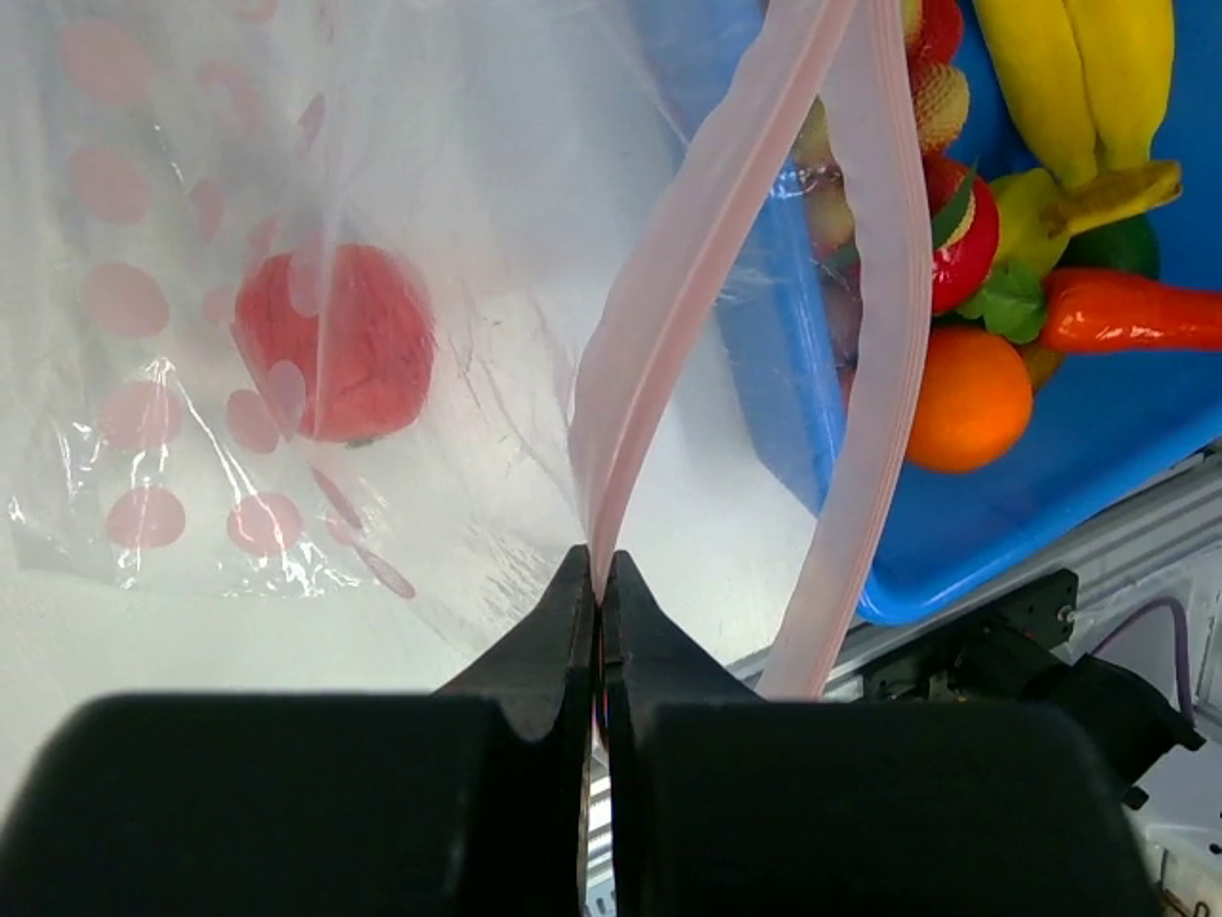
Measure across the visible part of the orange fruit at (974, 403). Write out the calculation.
Actual size ≈ 6.9 cm
Edges: (960, 472), (989, 334)
Size in pixels = √((989 − 960)² + (472 − 334)²) = 141 px
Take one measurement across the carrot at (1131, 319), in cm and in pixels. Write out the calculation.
Actual size ≈ 3.7 cm
Edges: (1131, 274), (1131, 348)
Size in pixels = 348 − 274 = 74 px
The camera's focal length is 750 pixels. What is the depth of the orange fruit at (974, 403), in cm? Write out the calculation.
Depth = focal length × actual size / size in pixels = 750 × 6.9 / 141 = 36.7 cm
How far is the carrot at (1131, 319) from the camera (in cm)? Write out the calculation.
Depth = focal length × actual size / size in pixels = 750 × 3.7 / 74 = 37.5 cm
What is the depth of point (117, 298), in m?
0.287
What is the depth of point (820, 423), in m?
0.282
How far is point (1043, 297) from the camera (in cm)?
37.5
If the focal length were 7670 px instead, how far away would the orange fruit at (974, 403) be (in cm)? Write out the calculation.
Depth = focal length × actual size / size in pixels = 7670 × 6.9 / 141 = 375.3 cm
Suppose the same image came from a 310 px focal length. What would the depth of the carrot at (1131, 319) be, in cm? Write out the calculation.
Depth = focal length × actual size / size in pixels = 310 × 3.7 / 74 = 15.5 cm
